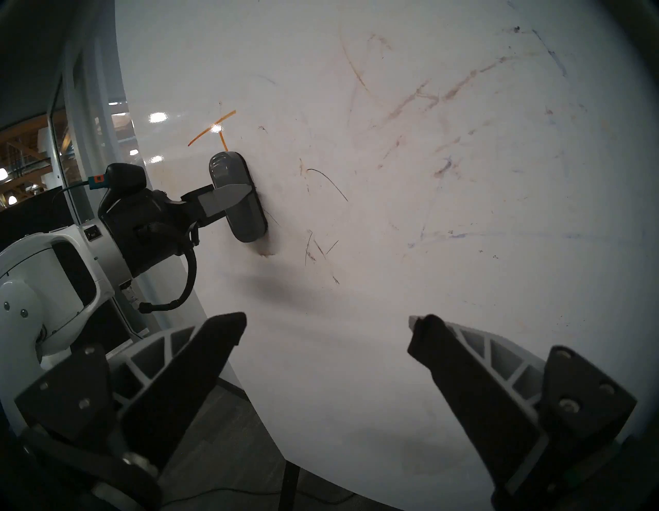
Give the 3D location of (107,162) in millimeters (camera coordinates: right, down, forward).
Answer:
(-1274, -509, 1251)

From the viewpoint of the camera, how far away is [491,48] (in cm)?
15.5

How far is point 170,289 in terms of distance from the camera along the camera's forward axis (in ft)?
4.637

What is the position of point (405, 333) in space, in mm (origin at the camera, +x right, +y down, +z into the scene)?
(100, 105, 308)

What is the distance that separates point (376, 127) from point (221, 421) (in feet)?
5.809

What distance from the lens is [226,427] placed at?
1335 millimetres

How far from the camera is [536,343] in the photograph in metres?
0.226

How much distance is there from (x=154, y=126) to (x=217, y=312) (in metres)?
0.392

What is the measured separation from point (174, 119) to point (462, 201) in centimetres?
42.8

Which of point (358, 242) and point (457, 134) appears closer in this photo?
point (457, 134)

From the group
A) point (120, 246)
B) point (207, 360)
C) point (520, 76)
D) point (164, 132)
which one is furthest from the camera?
point (164, 132)

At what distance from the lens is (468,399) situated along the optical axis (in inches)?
2.74

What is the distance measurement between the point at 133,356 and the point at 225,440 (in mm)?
1658

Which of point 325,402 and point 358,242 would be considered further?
point 325,402

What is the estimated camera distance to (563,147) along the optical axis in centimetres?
15.7

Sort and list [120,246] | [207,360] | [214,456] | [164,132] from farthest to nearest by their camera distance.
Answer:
[214,456], [164,132], [120,246], [207,360]

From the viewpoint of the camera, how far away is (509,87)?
161 mm

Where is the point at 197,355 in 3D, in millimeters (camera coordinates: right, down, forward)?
(-43, 35, 79)

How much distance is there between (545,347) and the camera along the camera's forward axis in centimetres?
22.2

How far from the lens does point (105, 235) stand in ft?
0.669

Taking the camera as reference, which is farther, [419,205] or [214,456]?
[214,456]

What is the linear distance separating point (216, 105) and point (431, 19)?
274 millimetres

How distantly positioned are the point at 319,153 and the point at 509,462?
27.7 centimetres
